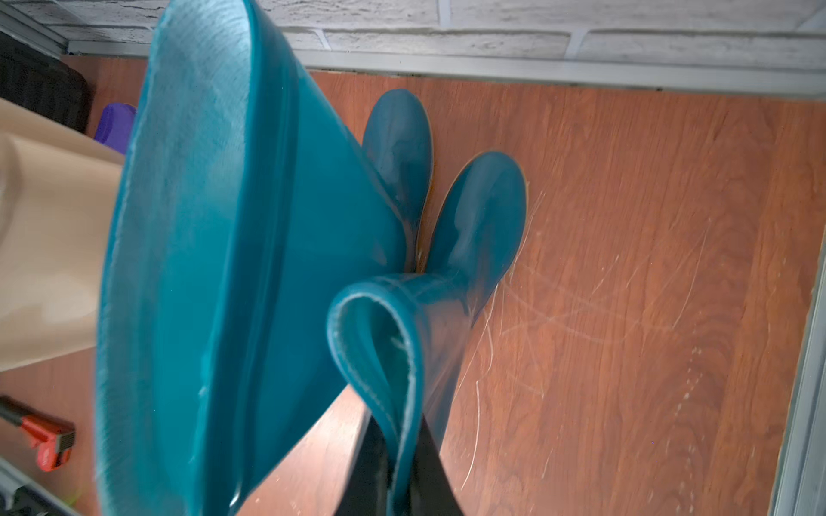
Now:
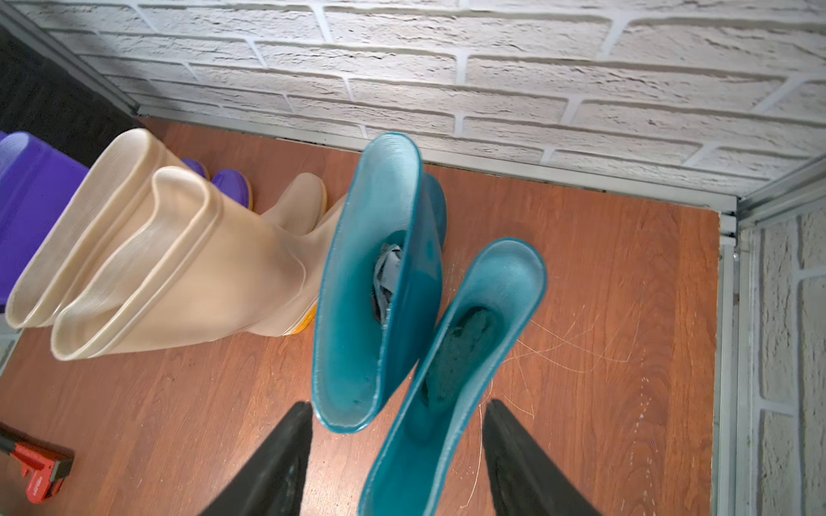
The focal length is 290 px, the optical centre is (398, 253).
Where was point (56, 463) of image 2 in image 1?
[58, 436]
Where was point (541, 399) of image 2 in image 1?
[554, 375]
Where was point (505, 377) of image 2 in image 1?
[508, 350]
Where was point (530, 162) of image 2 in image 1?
[550, 57]
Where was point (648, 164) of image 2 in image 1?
[738, 37]
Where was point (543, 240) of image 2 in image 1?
[565, 170]
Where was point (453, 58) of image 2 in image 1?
out of view
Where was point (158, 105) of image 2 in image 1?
[87, 38]
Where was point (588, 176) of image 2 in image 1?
[636, 70]
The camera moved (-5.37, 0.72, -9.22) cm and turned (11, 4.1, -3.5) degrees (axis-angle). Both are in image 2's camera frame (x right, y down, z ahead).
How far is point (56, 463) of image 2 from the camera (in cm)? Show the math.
In image 1: (58, 436)
Lens distortion: small, but non-square pixels can throw off triangulation
Depth ≈ 45.7 cm
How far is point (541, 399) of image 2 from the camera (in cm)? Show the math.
In image 1: (554, 375)
Lens distortion: small, but non-square pixels can throw off triangulation
Depth ≈ 37.6 cm
